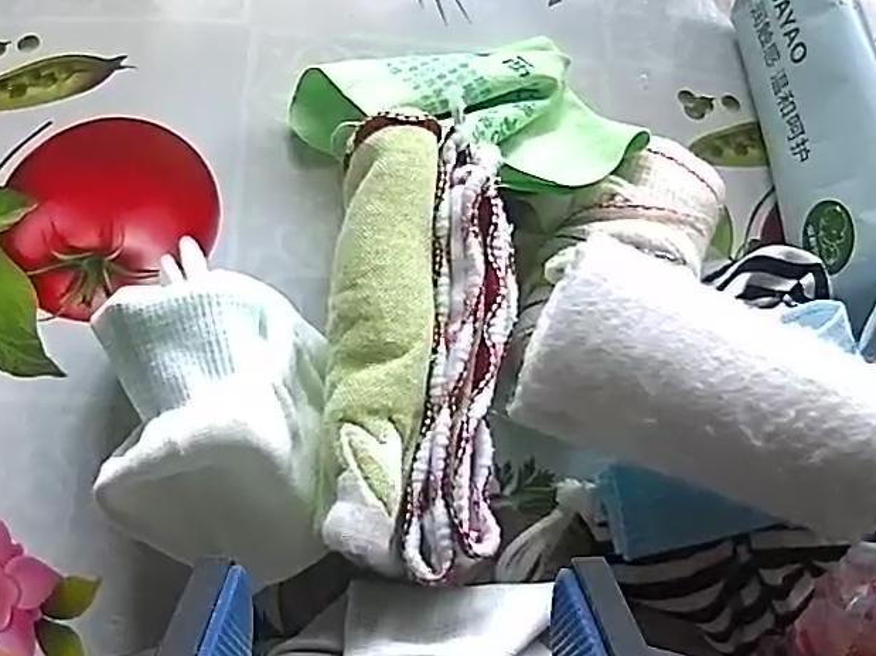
Range to the white cloth near 222,372?
A) 0.108 metres
B) 0.033 metres
C) 0.196 metres
D) 0.060 metres
C)
how wide would u say the green cloth near 379,276 is
A) 0.024 metres
B) 0.044 metres
A)
From the camera, how far is the green cloth near 379,276?
A) 0.396 metres
B) 0.199 metres
C) 0.280 metres
B)
Camera distance of the white towel roll near 647,365?
A) 0.348 metres
B) 0.192 metres
B)
